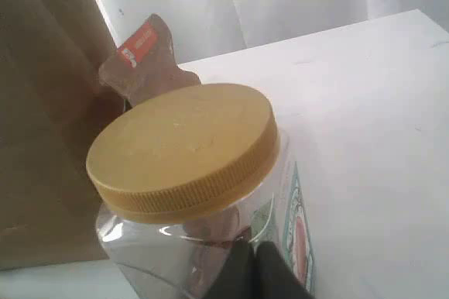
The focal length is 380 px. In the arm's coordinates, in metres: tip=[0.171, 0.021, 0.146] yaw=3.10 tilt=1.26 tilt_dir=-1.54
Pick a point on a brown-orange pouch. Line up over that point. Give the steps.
Brown-orange pouch: at (143, 58)
Where the gripper would land: below the image
Offset right in the image ≈ -0.073 m
Offset up in the image ≈ 0.183 m
Image right, in the arm's axes = (cos(yaw), sin(yaw)) = (cos(3.10), sin(3.10)) = (-0.999, 0.042)
Image up, in the arm's axes = (-sin(yaw), cos(yaw)) = (-0.042, -0.999)
Move = offset right × image right + offset up × image up = -0.073 × (-0.999, 0.042) + 0.183 × (-0.042, -0.999) = (0.065, -0.186) m
Target = tip + move = (0.171, 0.021) + (0.065, -0.186) = (0.236, -0.165) m
Length of the move = √(0.065² + (-0.186)²) = 0.197 m
Lined up to begin with (within 0.02 m)? 0.197 ≥ 0.02, so no
